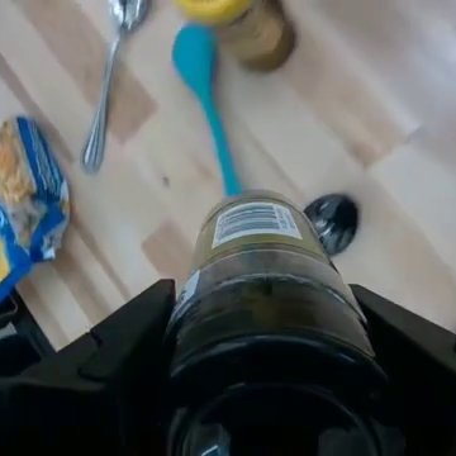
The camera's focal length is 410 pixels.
[request] Homework: in the wrist camera image, how far above or below the gripper axis is the white label at <255, 223>? Answer in centimeters. Number only. Count up as positive.
[reply] 1.9
[request] How far away does the white label at <255, 223> sit from the point where this was shot? Answer in centimeters. Number only.
[reply] 10.8
[request] How big is the sideways gap from the hand to the white label at <255, 223>, and which way? Answer in centimeters. Number only. Count right as positive.
[reply] -0.2
